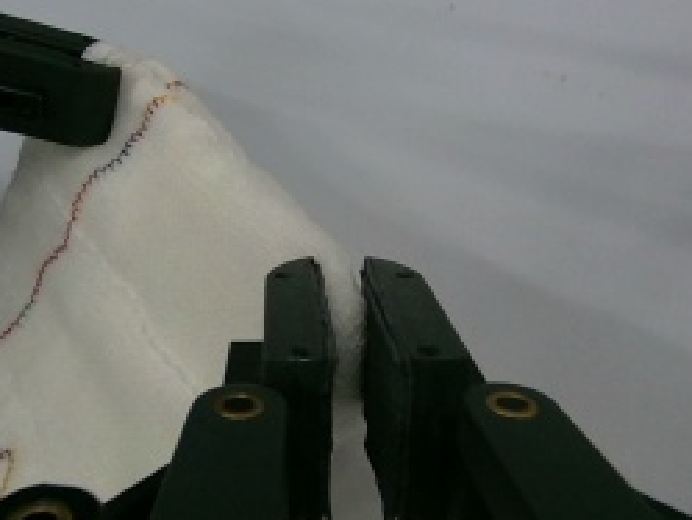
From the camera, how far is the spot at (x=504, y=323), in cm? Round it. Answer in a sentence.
Relative to the camera, the spot at (x=504, y=323) sits at a depth of 17 centimetres.
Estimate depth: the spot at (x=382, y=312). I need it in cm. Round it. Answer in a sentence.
The spot at (x=382, y=312) lies at roughly 9 centimetres from the camera.
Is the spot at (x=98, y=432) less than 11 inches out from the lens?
Yes.
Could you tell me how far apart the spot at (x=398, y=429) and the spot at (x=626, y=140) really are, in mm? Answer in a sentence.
Going straight from the spot at (x=398, y=429) to the spot at (x=626, y=140) covers 152 millimetres.
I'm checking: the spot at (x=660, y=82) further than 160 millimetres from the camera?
Yes.
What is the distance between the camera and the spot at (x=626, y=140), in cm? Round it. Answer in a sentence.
Seen from the camera, the spot at (x=626, y=140) lies at a depth of 19 centimetres.
